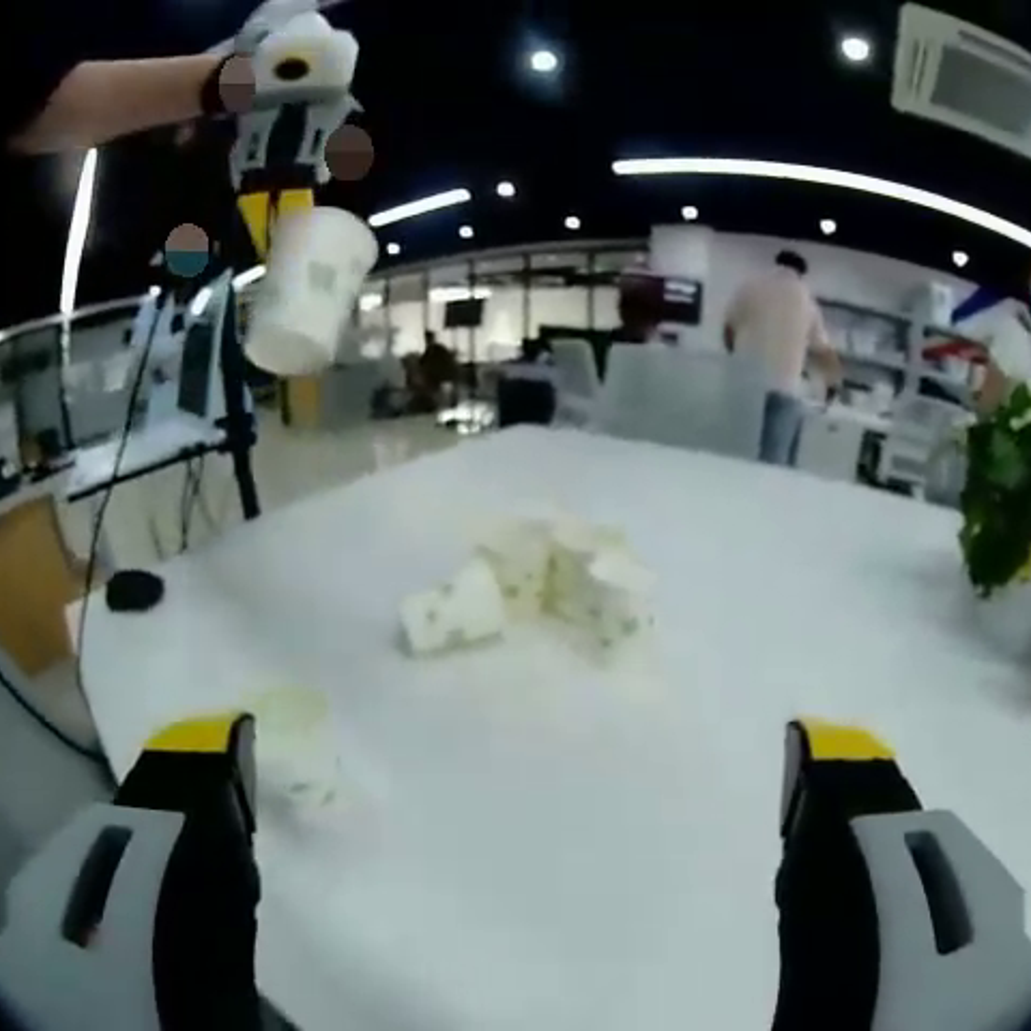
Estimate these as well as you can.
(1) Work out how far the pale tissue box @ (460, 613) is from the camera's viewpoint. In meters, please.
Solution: About 0.364 m from the camera.
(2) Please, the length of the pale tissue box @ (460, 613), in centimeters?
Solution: Approximately 8.5 cm.
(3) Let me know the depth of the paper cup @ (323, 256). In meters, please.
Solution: About 0.202 m from the camera.
